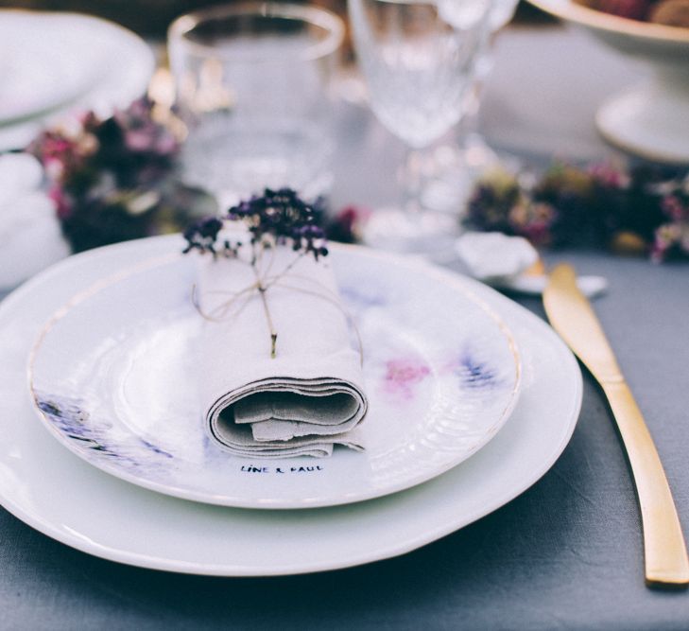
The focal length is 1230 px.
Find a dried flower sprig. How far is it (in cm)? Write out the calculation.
Location: (266, 236)
Edges: (184, 253), (318, 222)
Size in the image = sqrt((318 - 184)^2 + (253 - 222)^2) = 138 px
Real size ≈ 6.6 cm
Depth = focal length * real size / size in the image = 1230 * 6.6 / 138 = 58.8 cm
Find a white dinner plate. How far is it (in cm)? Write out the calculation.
Location: (158, 373)
Edges: (33, 388), (517, 380)
Size in the image = sqrt((517 - 33)^2 + (388 - 380)^2) = 484 px
Real size ≈ 21.2 cm
Depth = focal length * real size / size in the image = 1230 * 21.2 / 484 = 53.9 cm
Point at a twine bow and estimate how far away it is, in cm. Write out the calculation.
Location: (263, 289)
Edges: (193, 288), (350, 314)
Size in the image = sqrt((350 - 193)^2 + (314 - 288)^2) = 159 px
Real size ≈ 7.3 cm
Depth = focal length * real size / size in the image = 1230 * 7.3 / 159 = 56.5 cm
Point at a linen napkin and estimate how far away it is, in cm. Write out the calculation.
Location: (298, 367)
Edges: (245, 246), (301, 454)
Size in the image = sqrt((301 - 245)^2 + (454 - 246)^2) = 215 px
Real size ≈ 9.0 cm
Depth = focal length * real size / size in the image = 1230 * 9.0 / 215 = 51.5 cm
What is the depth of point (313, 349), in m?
0.523
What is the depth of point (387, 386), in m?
0.547
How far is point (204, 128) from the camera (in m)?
0.809
